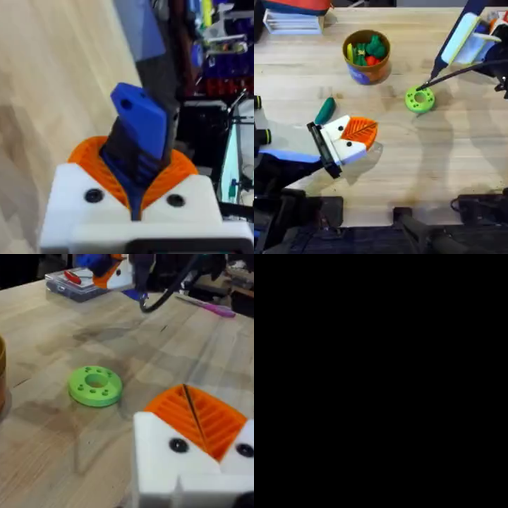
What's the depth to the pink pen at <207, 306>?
87.2 cm.
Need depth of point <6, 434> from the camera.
Point <6, 434> sits about 32.6 cm away.
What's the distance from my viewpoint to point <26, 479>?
Point <26, 479> sits about 28.6 cm away.
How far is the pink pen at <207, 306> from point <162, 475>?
~86.3 cm
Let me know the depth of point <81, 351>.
I'd say 51.8 cm.
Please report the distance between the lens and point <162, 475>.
It's about 10.0 cm away.
